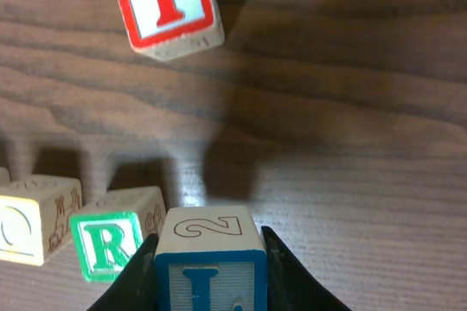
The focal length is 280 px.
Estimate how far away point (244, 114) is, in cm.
12.1
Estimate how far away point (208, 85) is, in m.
0.12
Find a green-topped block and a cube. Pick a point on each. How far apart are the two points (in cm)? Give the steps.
Green-topped block: at (115, 221), depth ≈ 10.7 cm
Cube: at (211, 254), depth ≈ 7.6 cm
Gap in the image plane ≈ 3.6 cm
Depth gap = 10.7 - 7.6 = 3.1 cm
Distance = √(gap in the image plane² + depth gap²) = √(3.6² + 3.1²) = 4.8 cm
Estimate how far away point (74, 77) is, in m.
0.13
